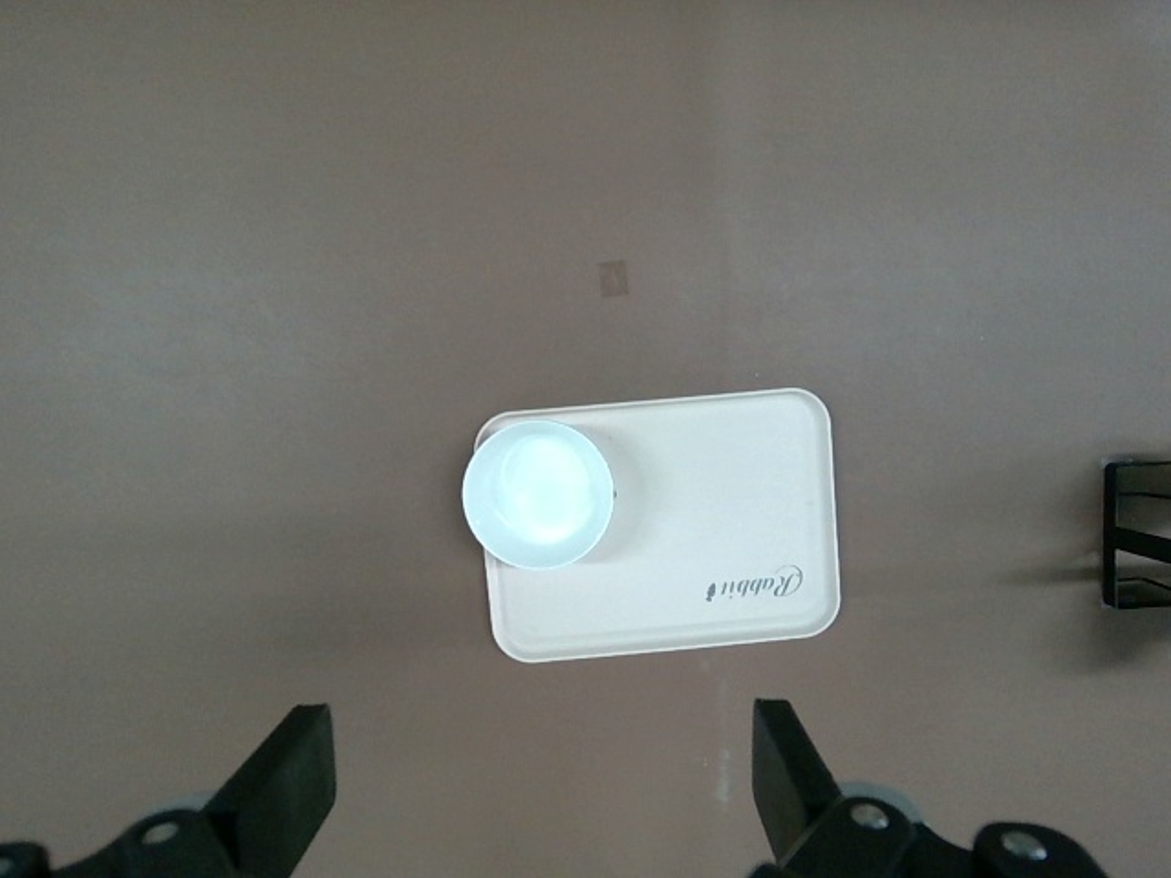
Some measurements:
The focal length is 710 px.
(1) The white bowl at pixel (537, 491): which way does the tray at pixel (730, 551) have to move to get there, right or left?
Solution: left
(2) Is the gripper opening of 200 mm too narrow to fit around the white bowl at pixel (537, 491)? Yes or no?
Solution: no
